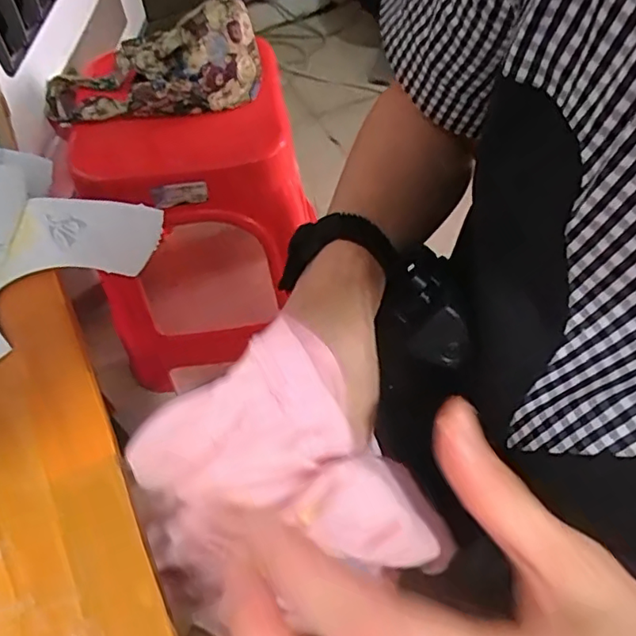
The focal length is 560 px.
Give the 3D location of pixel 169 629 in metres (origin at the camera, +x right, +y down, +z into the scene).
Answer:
(-0.054, 0.113, 0.199)

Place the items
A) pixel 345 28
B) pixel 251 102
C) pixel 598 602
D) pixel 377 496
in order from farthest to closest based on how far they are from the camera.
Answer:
pixel 345 28
pixel 251 102
pixel 377 496
pixel 598 602

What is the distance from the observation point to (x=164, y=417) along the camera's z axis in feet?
0.706

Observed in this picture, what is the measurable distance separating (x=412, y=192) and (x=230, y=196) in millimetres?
397

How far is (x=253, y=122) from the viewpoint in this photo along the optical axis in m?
0.721

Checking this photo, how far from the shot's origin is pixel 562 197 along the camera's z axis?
0.755 feet

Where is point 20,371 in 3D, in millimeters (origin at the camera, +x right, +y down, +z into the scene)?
(-137, 25, 251)

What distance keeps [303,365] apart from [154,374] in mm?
828

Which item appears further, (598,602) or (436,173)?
(436,173)

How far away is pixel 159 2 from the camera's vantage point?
47.32 inches

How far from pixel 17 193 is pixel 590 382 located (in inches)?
11.01

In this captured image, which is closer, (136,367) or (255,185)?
(255,185)

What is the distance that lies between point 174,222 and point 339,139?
0.745 m

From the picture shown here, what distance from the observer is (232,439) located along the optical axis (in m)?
0.205

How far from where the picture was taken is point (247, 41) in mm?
687

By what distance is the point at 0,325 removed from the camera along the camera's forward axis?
26.3cm

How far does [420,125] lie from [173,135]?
43.0cm

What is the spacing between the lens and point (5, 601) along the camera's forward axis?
198 mm

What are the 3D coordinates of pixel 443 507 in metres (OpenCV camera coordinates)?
(0.066, 0.100, 0.300)

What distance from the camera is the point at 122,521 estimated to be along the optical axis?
21.8cm

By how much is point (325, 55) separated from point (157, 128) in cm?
78.5

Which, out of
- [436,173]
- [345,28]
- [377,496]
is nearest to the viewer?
[377,496]

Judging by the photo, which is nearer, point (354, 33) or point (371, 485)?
point (371, 485)
